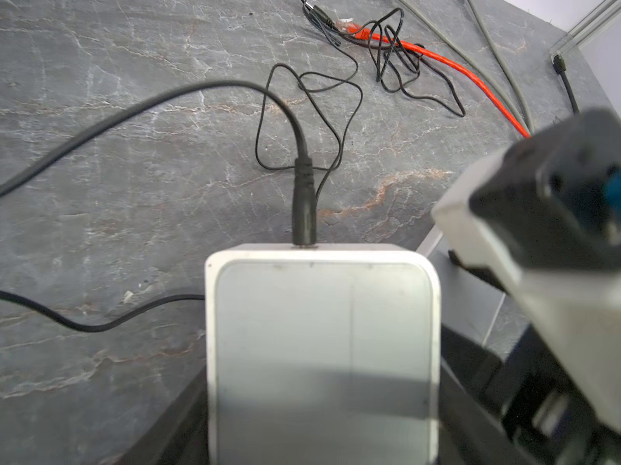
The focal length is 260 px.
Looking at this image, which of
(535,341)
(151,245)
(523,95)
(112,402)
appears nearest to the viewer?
(535,341)

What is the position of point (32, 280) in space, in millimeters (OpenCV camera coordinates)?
(-141, 23, 136)

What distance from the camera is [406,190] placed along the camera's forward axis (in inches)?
9.46

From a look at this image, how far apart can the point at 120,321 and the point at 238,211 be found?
87 mm

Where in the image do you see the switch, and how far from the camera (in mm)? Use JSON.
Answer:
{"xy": [322, 322], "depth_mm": 76}

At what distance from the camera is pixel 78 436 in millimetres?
123

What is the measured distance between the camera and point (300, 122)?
0.227 metres

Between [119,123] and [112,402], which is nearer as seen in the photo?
[112,402]

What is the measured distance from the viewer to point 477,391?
11.3cm

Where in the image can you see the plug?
(304, 209)

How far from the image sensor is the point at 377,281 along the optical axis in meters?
0.076

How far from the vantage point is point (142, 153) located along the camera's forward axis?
0.572 feet

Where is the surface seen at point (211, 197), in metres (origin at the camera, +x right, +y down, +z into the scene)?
(-0.067, -0.023, 0.180)

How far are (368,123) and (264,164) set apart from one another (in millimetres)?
118

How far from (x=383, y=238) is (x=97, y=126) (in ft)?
0.701

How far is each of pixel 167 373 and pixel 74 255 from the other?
7.8 centimetres

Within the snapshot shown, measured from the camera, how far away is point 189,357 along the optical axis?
0.479 feet

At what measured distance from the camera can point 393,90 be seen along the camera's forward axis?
0.285 m

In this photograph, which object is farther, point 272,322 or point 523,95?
point 523,95
